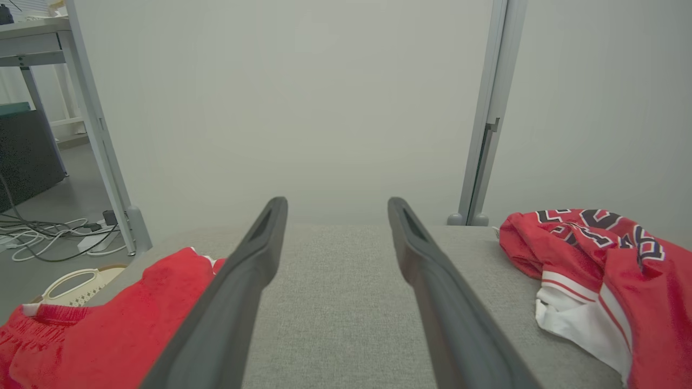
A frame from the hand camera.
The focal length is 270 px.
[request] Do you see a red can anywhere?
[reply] No.
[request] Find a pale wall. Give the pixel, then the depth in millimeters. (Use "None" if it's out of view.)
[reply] [324, 108], 640 millimetres
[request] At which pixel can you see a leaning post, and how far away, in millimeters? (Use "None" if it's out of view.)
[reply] [486, 108], 625 millimetres
